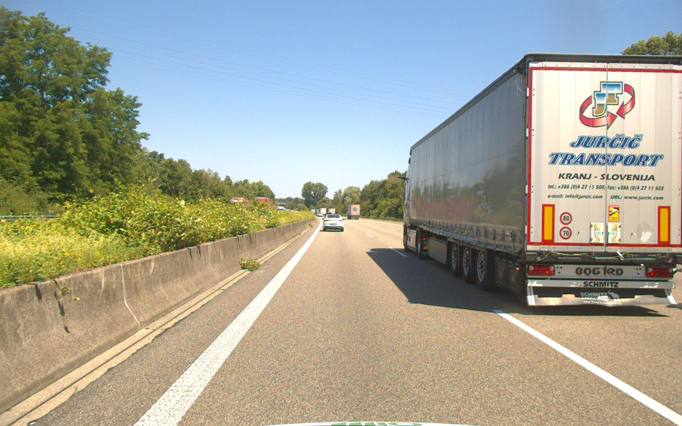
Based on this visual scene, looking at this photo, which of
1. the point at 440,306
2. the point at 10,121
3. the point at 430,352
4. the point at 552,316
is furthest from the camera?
the point at 10,121

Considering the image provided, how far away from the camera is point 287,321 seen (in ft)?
26.3

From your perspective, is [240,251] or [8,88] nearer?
[240,251]

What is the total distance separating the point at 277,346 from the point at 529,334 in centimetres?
328

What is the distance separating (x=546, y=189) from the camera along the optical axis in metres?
8.00

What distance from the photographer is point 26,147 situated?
2273 inches

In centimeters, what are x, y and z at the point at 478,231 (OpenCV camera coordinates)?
(266, 43, 1156)

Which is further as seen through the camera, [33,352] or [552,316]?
[552,316]

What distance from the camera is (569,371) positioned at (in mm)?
5599

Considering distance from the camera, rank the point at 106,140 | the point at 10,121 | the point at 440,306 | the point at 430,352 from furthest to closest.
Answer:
the point at 106,140
the point at 10,121
the point at 440,306
the point at 430,352

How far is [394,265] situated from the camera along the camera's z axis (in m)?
17.0

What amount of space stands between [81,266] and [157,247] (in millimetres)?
2649

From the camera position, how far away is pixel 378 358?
241 inches

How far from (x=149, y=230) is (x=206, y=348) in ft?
12.3

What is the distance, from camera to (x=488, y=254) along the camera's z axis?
11.3 meters

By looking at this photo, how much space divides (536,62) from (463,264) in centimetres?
625

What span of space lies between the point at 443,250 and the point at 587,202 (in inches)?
336

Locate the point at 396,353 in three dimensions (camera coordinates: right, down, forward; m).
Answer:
(0.54, 1.49, 6.26)

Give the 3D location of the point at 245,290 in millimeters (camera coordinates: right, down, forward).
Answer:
(-1959, 1493, 11070)

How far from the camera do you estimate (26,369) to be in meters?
4.77

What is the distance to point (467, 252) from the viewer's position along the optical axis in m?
13.2

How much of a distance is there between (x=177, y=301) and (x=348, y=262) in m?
9.18

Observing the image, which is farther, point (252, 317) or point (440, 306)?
point (440, 306)
